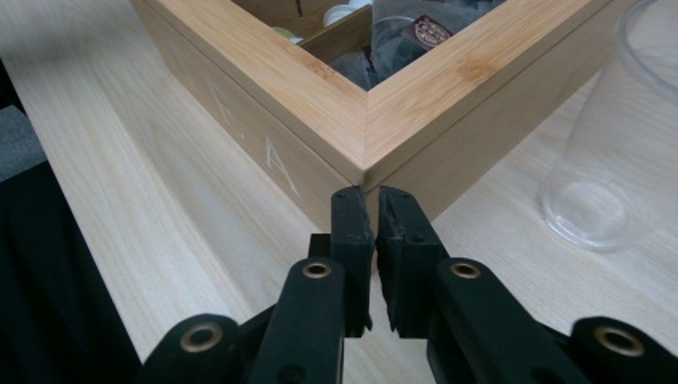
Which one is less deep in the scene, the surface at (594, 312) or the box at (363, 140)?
the box at (363, 140)

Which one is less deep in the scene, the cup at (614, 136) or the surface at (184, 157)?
the cup at (614, 136)

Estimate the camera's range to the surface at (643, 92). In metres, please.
0.106 m

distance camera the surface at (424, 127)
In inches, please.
4.3 in

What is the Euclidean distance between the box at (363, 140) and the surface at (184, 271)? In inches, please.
5.1 in

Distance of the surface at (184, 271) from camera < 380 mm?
yes

